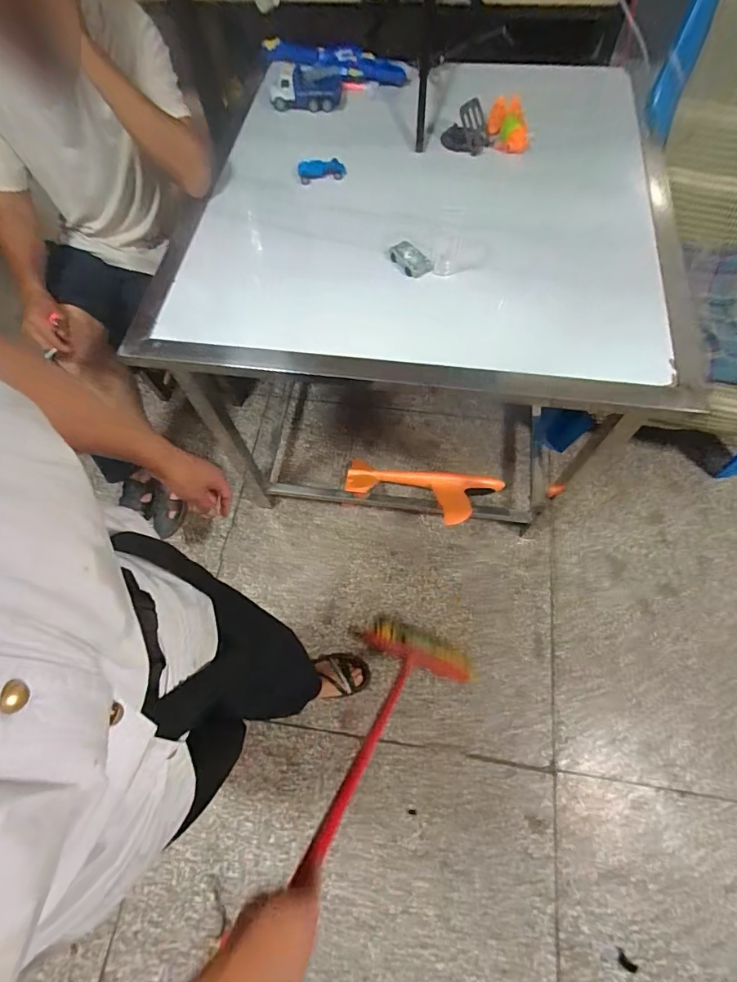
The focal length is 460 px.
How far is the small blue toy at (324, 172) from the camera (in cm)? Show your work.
Edges: (297, 174), (345, 167)
Physical span ≈ 9.2 cm
Span in pixels = √((345 − 297)² + (174 − 167)²) = 49 px
Depth = focal length × physical span / span in pixels = 460 × 9.2 / 49 = 86.4 cm
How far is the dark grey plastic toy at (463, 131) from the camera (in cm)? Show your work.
Edges: (473, 97), (473, 156)
Physical span ≈ 11.2 cm
Span in pixels = 156 − 97 = 59 px
Depth = focal length × physical span / span in pixels = 460 × 11.2 / 59 = 87.3 cm
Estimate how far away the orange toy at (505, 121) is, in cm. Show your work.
Edges: (513, 95), (513, 154)
Physical span ≈ 11.7 cm
Span in pixels = 154 − 95 = 59 px
Depth = focal length × physical span / span in pixels = 460 × 11.7 / 59 = 91.2 cm
